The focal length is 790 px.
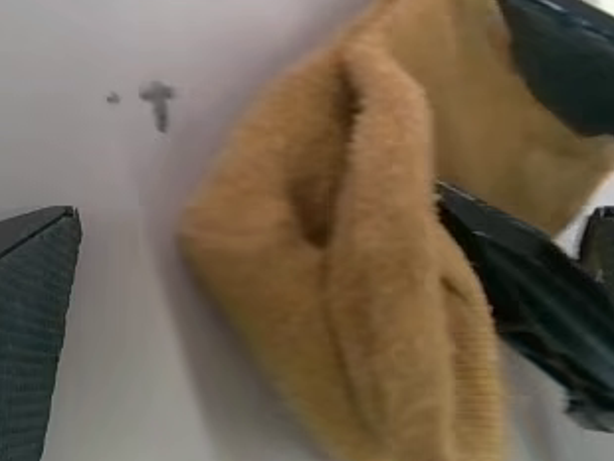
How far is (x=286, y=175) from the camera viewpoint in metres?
0.13

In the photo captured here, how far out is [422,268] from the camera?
11.9 cm

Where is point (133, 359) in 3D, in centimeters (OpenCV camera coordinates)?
(-2.5, 1.9, 11.4)

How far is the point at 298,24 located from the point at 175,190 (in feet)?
0.21

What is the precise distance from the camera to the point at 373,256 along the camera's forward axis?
0.394 feet

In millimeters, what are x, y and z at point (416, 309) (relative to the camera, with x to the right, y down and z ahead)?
(16, 12, 118)

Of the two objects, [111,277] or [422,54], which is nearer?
[111,277]

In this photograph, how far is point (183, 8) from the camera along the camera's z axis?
0.14m

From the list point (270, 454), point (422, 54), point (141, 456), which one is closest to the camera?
point (141, 456)

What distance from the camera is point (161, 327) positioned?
119mm

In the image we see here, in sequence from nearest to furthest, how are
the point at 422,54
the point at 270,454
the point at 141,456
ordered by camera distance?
the point at 141,456, the point at 270,454, the point at 422,54

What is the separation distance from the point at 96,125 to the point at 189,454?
52 millimetres

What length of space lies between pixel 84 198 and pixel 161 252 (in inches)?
0.62

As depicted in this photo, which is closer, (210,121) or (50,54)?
(50,54)

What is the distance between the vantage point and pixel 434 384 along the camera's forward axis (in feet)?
0.39

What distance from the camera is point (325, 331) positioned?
12.6cm

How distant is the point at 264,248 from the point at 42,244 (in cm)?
4.3

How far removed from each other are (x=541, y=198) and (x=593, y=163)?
0.02 meters

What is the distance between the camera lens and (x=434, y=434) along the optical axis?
11.9 centimetres

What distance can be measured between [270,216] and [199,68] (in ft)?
0.10

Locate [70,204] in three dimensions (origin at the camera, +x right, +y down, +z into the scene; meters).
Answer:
(-0.034, -0.004, 0.111)

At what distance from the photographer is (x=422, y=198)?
4.88 inches
